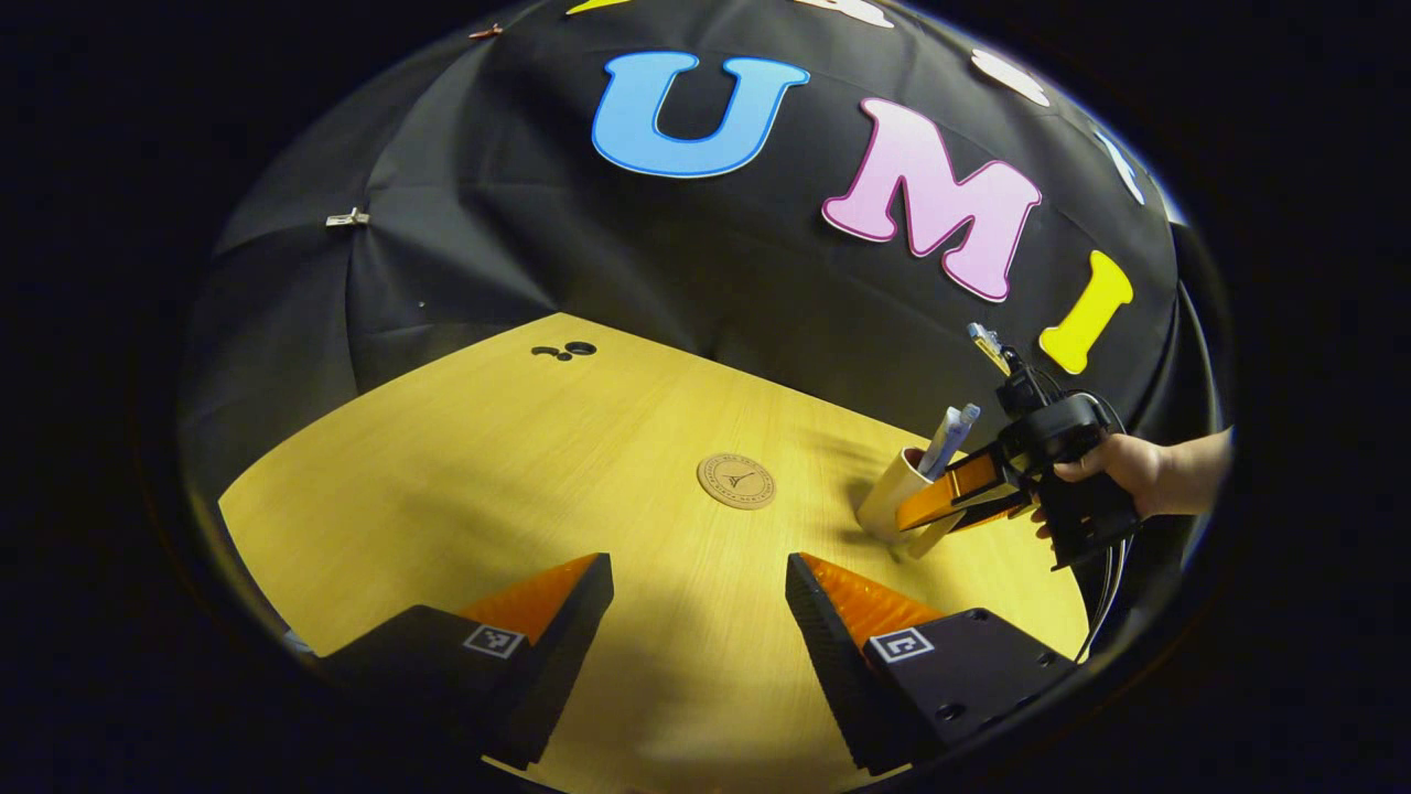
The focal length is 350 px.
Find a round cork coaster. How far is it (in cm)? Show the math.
Position in the image: (736, 481)
Edge pixels: (698, 468), (773, 493)
Size in the image = sqrt((773 - 698)**2 + (493 - 468)**2) = 79 px
True size ~ 8.9 cm
Depth = focal length * true size / size in the image = 350 * 8.9 / 79 = 39.4 cm
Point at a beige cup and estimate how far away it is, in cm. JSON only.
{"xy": [898, 483], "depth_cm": 32.6}
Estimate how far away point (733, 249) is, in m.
0.504
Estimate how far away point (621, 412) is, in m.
0.423
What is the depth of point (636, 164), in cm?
40.8
